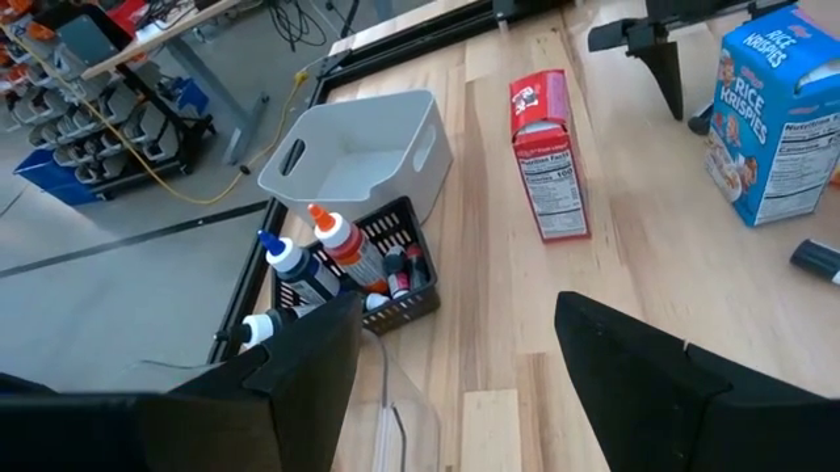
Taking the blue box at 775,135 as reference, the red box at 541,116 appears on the left side in the photo.
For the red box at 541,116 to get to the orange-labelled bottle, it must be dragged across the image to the left.
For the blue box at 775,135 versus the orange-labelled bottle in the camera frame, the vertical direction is up.
